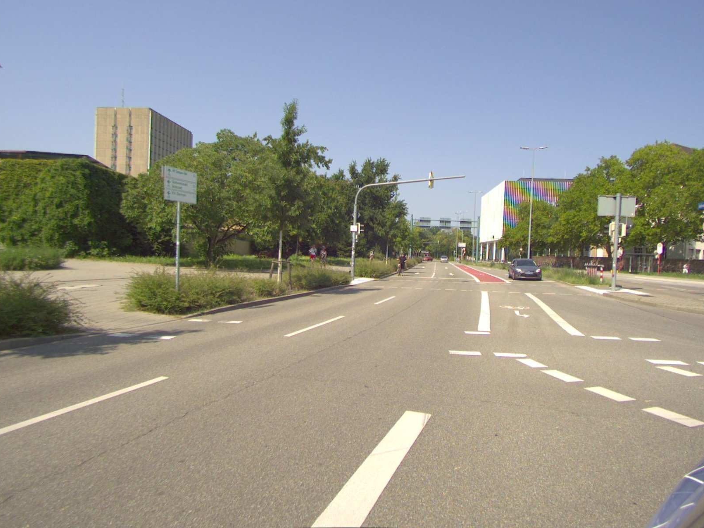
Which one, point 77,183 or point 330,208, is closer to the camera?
point 77,183

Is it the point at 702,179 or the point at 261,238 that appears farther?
the point at 702,179

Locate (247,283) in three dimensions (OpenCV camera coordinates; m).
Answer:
(-3.27, 0.58, 13.56)

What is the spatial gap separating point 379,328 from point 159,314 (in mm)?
4978

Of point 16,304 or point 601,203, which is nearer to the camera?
point 16,304

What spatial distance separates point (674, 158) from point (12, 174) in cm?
7142

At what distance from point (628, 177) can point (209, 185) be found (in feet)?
198

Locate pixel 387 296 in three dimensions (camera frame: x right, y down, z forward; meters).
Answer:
(1.30, 1.12, 15.85)

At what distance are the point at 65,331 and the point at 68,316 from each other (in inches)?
56.8

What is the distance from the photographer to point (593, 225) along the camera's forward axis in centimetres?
6613

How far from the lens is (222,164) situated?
78.9 feet

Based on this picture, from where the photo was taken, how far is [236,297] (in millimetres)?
13250

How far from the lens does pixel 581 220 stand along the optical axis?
227ft

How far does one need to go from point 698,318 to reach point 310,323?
976cm

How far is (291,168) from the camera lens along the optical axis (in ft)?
50.1

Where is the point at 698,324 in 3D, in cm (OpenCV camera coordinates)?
(811, 135, 1033)

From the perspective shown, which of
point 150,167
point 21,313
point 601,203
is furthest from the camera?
point 150,167

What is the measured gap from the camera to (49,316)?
722 cm

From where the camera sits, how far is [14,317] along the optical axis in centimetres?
678

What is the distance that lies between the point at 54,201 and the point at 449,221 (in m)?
56.2

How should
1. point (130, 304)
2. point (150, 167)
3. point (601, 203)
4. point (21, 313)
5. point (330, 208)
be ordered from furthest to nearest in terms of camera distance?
point (330, 208), point (150, 167), point (601, 203), point (130, 304), point (21, 313)

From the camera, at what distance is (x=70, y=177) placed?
26199mm

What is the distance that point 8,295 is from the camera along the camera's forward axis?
24.0 feet
